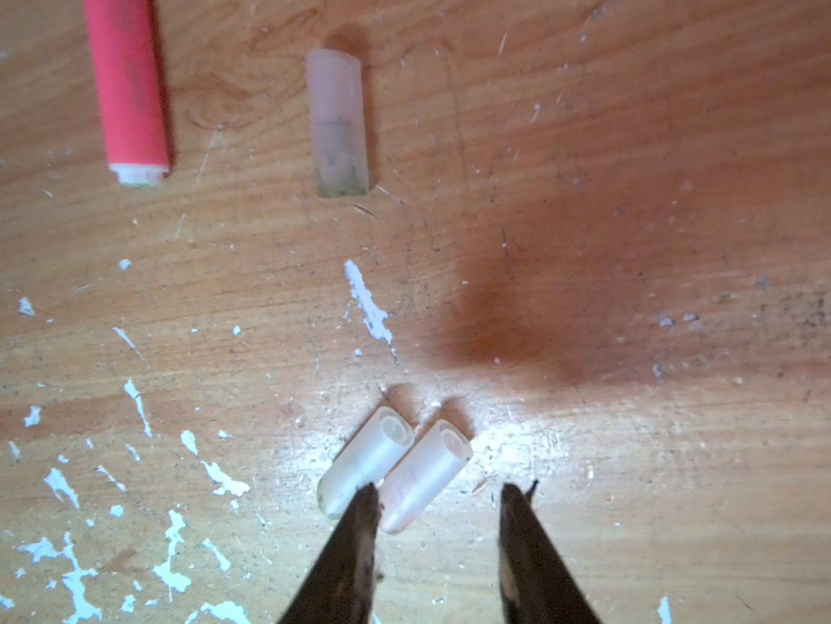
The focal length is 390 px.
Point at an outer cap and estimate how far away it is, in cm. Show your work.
Pixel: (365, 458)
Endpoints: (322, 512), (402, 417)
Apparent size = sqrt((402 - 322)^2 + (512 - 417)^2) = 124 px
True size: about 3.9 cm
Distance = focal length * true size / apparent size = 390 * 3.9 / 124 = 12.3 cm
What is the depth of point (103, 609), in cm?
17.5
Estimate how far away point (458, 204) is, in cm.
11.8
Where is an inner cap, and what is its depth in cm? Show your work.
Pixel: (428, 470)
Endpoints: (400, 461), (437, 495)
Apparent size = sqrt((437 - 400)^2 + (495 - 461)^2) = 50 px
True size: about 1.6 cm
Distance = focal length * true size / apparent size = 390 * 1.6 / 50 = 12.5 cm
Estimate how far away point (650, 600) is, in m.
0.131
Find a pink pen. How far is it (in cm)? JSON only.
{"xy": [124, 61], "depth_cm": 11.6}
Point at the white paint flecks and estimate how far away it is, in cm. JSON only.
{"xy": [75, 586], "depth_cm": 17.5}
